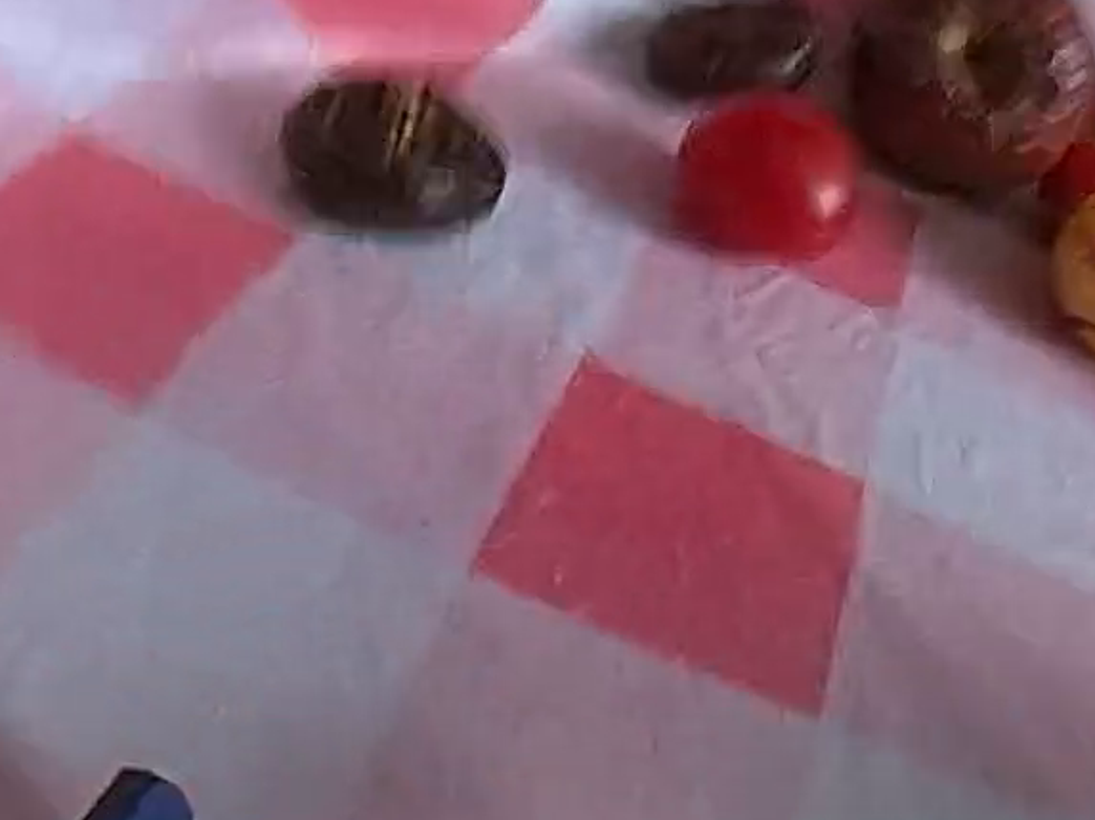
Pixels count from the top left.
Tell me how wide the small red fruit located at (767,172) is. Around 1.4 in.
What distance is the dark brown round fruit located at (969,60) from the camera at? Around 10.9 in.
